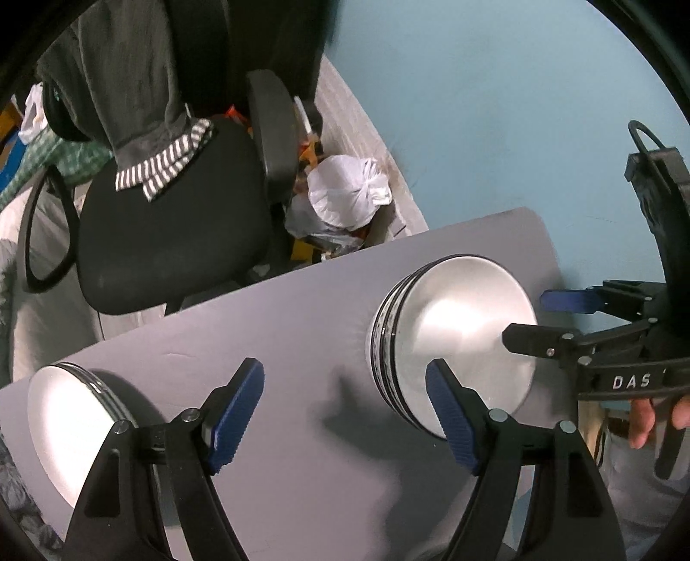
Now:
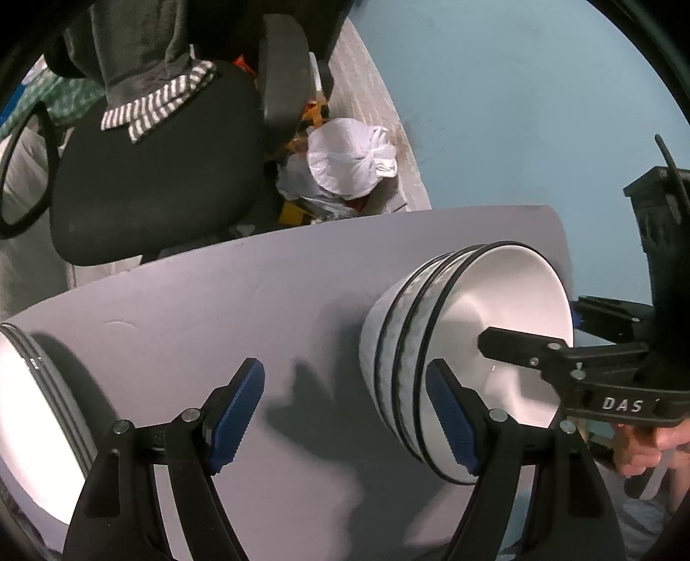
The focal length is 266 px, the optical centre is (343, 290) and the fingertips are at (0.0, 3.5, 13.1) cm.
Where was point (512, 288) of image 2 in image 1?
[475, 289]
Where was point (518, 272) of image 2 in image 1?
[474, 280]
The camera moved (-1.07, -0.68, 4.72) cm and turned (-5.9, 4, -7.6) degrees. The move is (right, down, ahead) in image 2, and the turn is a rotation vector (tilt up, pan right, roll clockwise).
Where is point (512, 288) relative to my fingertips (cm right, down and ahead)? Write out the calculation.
Match in image 1: (475, 289)
Lens distortion: too large to triangulate
Depth by eye ≈ 12.2 cm
Right of the camera ≈ 9.1 cm
Down from the camera ≈ -0.1 cm
Offset = (right, down, depth) - fingertips = (9.1, -0.1, 12.2) - (0.0, 3.5, 13.1) = (9.1, -3.6, -0.9) cm
Between the fingers? no
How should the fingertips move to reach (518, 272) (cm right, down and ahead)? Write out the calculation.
Match in image 1: (474, 280)
Lens distortion: too large to triangulate
Depth by eye ≈ 11.2 cm
Right of the camera ≈ 8.8 cm
Down from the camera ≈ -0.9 cm
Offset = (right, down, depth) - fingertips = (8.8, -0.9, 11.2) - (0.0, 3.5, 13.1) = (8.8, -4.4, -1.9) cm
Between the fingers? no
